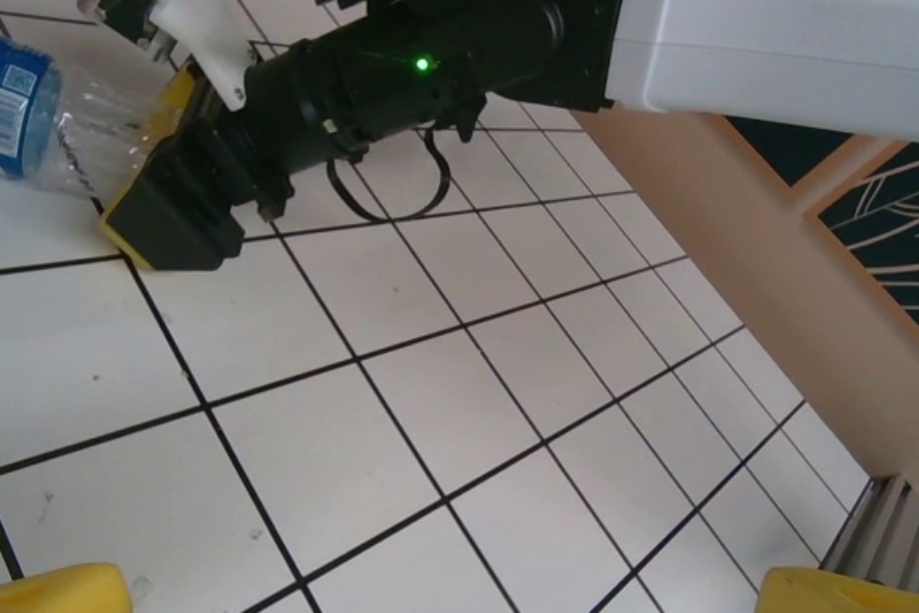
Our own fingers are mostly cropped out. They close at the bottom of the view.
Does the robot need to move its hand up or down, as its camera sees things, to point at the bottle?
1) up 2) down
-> 1
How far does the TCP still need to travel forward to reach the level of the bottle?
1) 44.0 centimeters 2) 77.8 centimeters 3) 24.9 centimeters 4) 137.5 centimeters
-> 3
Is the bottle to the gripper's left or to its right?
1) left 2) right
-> 1
